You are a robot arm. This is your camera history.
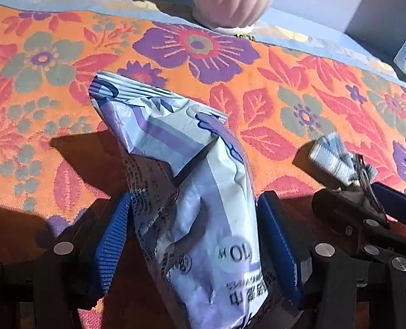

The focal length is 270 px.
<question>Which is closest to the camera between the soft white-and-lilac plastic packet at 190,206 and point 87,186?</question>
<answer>soft white-and-lilac plastic packet at 190,206</answer>
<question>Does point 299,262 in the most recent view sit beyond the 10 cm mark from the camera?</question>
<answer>no</answer>
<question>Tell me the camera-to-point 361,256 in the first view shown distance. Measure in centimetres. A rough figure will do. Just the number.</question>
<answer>9</answer>
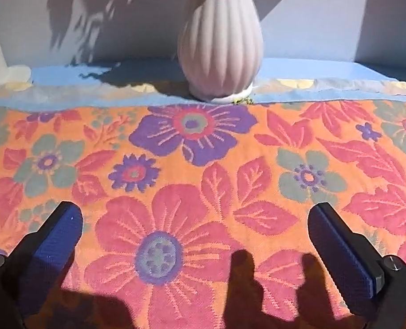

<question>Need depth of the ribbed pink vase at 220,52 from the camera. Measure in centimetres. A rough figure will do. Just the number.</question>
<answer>24</answer>
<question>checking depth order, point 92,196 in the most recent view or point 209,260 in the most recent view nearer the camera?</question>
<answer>point 209,260 in the most recent view</answer>
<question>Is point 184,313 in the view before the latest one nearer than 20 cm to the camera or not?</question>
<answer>yes</answer>
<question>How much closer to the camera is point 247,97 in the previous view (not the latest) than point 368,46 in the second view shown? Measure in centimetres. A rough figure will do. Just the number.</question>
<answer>16</answer>
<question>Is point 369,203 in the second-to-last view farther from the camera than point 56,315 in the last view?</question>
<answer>yes</answer>
